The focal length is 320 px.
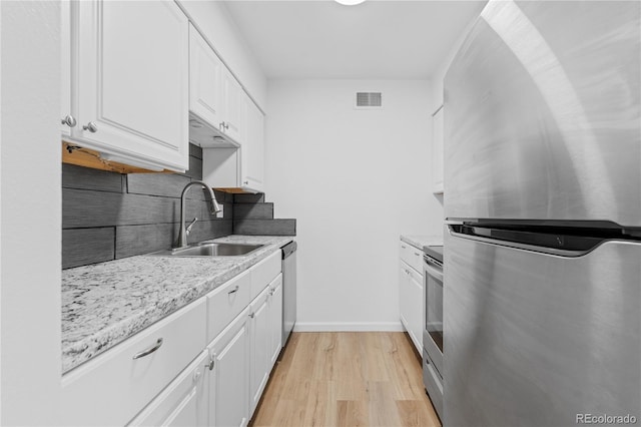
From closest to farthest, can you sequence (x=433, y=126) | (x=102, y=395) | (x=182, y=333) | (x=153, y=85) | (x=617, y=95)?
1. (x=617, y=95)
2. (x=102, y=395)
3. (x=182, y=333)
4. (x=153, y=85)
5. (x=433, y=126)

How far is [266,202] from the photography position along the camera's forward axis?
10.7ft

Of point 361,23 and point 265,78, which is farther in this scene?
point 265,78

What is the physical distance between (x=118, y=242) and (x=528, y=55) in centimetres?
167

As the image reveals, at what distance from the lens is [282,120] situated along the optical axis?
10.6 feet

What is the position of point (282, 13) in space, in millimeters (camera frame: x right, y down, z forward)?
(-254, -1352, 2170)

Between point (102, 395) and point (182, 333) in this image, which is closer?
point (102, 395)

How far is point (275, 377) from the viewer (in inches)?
87.7

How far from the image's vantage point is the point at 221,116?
77.9 inches

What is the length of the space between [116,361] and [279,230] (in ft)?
8.49

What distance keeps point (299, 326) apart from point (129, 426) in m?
2.61

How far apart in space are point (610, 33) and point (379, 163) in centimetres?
287

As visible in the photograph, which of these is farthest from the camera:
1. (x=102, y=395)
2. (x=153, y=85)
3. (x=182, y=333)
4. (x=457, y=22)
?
(x=457, y=22)

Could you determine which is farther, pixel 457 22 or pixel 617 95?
pixel 457 22

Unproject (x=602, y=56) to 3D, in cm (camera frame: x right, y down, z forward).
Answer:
(36, -20, 41)

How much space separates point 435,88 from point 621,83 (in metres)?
2.94

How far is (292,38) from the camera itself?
248 centimetres

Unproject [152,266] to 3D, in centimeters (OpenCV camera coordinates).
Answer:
(-70, 22, 134)

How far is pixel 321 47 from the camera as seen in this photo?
2.61 m

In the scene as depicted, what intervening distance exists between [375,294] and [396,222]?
0.76 metres

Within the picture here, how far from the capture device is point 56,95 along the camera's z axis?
1.22ft

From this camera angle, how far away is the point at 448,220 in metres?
0.99

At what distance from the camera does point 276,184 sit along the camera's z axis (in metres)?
3.26
